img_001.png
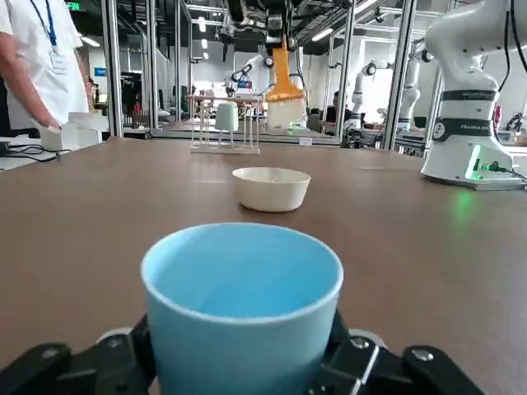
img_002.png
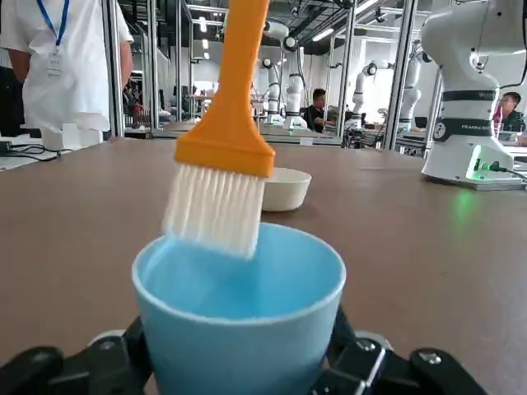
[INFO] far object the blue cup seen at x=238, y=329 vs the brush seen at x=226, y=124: The brush
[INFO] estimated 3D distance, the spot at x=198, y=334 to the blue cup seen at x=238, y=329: 1.2 cm
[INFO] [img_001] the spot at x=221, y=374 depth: 9.1 cm
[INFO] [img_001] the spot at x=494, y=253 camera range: 35.7 cm
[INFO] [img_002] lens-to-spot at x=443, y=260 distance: 33.2 cm
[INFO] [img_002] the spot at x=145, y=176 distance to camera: 64.0 cm
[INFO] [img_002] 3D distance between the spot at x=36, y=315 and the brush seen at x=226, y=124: 19.4 cm
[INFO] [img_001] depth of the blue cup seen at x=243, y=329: 8.5 cm
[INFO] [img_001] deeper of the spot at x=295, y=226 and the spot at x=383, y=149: The spot at x=383, y=149
